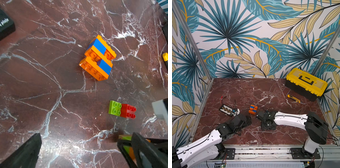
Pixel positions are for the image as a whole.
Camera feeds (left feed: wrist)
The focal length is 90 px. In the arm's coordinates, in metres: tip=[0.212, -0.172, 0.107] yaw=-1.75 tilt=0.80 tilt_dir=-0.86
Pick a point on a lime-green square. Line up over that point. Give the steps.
Lime-green square: at (115, 108)
Where the gripper would land: (58, 118)
Gap right in the picture: about 0.139 m
Gap up in the picture: about 0.010 m
Picture right, in the arm's axes = (cos(yaw), sin(yaw)) = (cos(-1.75), sin(-1.75)) = (-0.178, -0.984)
Picture up, in the arm's axes = (-sin(yaw), cos(yaw)) = (0.984, -0.178)
Move = gap right * picture right + gap up * picture up = 0.139 * (-0.178, -0.984) + 0.010 * (0.984, -0.178) = (-0.015, -0.139) m
New position = tip + move = (0.212, -0.172) + (-0.015, -0.139) = (0.197, -0.311) m
Length of the move = sqrt((-0.015)^2 + (-0.139)^2) = 0.140 m
Lined up before the move (within 0.02 m)? 0.140 >= 0.02, so no
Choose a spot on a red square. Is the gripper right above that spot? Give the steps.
Red square: at (128, 111)
Where the gripper would land: (58, 118)
Gap right in the picture: about 0.165 m
Gap up in the picture: about 0.002 m
Picture right, in the arm's axes = (cos(yaw), sin(yaw)) = (cos(-1.75), sin(-1.75)) = (-0.178, -0.984)
Picture up, in the arm's axes = (-sin(yaw), cos(yaw)) = (0.984, -0.178)
Move = gap right * picture right + gap up * picture up = 0.165 * (-0.178, -0.984) + 0.002 * (0.984, -0.178) = (-0.027, -0.163) m
New position = tip + move = (0.212, -0.172) + (-0.027, -0.163) = (0.185, -0.335) m
Length of the move = sqrt((-0.027)^2 + (-0.163)^2) = 0.165 m
Lined up (within 0.02 m)? 0.165 >= 0.02, so no
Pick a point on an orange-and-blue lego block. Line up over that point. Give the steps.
Orange-and-blue lego block: at (97, 58)
Where the gripper would land: (58, 118)
Gap right in the picture: about 0.078 m
Gap up in the picture: about 0.118 m
Picture right, in the arm's axes = (cos(yaw), sin(yaw)) = (cos(-1.75), sin(-1.75)) = (-0.178, -0.984)
Picture up, in the arm's axes = (-sin(yaw), cos(yaw)) = (0.984, -0.178)
Move = gap right * picture right + gap up * picture up = 0.078 * (-0.178, -0.984) + 0.118 * (0.984, -0.178) = (0.102, -0.098) m
New position = tip + move = (0.212, -0.172) + (0.102, -0.098) = (0.314, -0.270) m
Length of the move = sqrt(0.102^2 + (-0.098)^2) = 0.141 m
Lined up before the move (within 0.02 m)? 0.141 >= 0.02, so no
